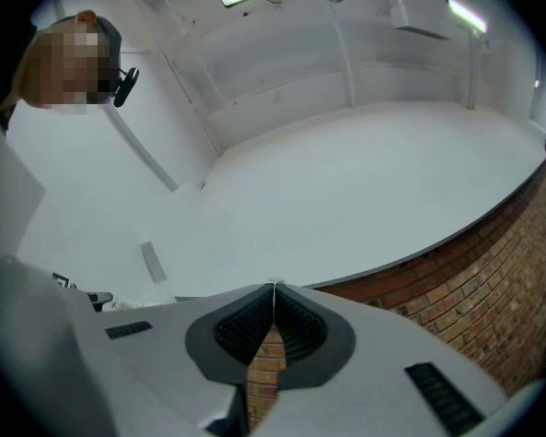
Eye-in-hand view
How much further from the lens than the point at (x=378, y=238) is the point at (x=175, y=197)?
Roughly 41.4 centimetres
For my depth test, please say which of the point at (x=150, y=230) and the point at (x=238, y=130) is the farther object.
The point at (x=238, y=130)
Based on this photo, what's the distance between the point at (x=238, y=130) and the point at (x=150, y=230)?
Roughly 143.4 centimetres
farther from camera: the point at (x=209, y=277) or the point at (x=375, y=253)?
The point at (x=209, y=277)
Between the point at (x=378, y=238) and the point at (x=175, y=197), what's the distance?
Roughly 110.6 centimetres
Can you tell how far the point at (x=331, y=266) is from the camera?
Roughly 42.1 centimetres
